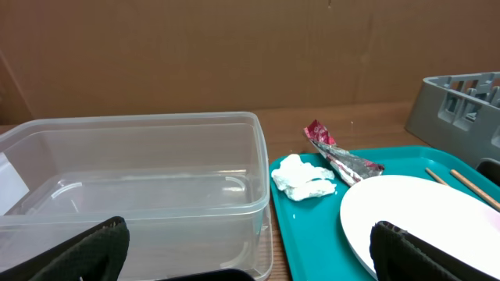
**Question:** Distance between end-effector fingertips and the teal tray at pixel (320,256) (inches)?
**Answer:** 8.3

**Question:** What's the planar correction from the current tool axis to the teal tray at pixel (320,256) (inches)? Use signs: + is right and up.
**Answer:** (3.0, -6.2)

